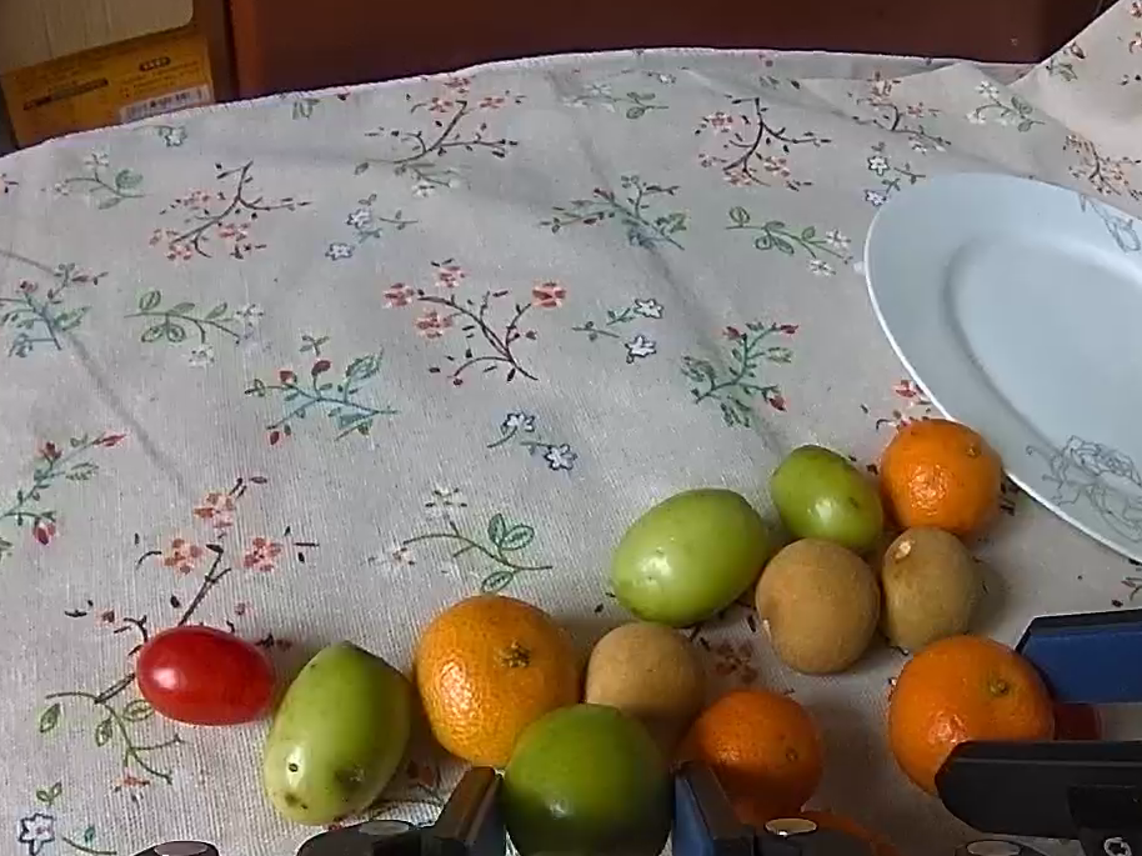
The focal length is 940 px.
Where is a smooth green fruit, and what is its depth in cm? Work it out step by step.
Pixel: (346, 712)
Edges: (295, 822), (377, 657)
Size in the image = sqrt((377 - 295)^2 + (822 - 657)^2) = 184 px
Real size ≈ 3.5 cm
Depth = focal length * real size / size in the image = 940 * 3.5 / 184 = 17.9 cm
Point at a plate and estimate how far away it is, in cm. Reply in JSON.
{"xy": [1138, 396], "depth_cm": 28.2}
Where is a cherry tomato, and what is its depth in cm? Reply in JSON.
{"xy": [194, 672], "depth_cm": 17.5}
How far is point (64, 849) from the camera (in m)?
0.164
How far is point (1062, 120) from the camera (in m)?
0.405
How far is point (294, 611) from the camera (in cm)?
20.6
